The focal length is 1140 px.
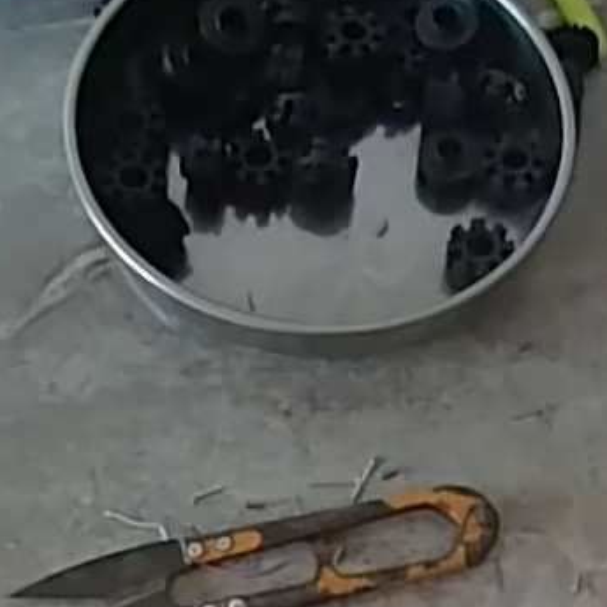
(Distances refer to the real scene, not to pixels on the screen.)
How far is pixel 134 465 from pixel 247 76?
0.121 metres

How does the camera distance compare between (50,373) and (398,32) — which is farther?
(398,32)

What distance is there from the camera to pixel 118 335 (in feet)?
1.056

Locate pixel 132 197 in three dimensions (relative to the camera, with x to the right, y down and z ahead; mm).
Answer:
(-48, -30, 328)

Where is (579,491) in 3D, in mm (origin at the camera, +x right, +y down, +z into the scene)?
(74, 50, 299)

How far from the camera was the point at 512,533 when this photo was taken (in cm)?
29.3

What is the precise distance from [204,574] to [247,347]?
2.57 inches

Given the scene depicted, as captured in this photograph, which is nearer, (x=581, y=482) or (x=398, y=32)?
(x=581, y=482)

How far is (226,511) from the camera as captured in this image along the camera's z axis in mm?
295

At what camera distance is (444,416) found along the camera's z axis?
310 millimetres

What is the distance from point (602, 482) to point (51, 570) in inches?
5.70

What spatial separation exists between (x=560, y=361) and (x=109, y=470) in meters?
0.128

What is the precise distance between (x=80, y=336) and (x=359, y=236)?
0.086m

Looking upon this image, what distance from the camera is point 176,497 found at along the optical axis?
0.977ft

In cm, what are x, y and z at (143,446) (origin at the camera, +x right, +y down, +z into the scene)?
(-4.2, 3.8, 30.5)

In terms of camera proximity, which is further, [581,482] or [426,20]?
[426,20]

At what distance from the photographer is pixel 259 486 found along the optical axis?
29.9 centimetres

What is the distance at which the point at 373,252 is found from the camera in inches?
13.22

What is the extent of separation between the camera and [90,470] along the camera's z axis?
301mm

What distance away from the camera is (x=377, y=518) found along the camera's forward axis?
292mm

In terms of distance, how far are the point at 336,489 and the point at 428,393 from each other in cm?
3.8
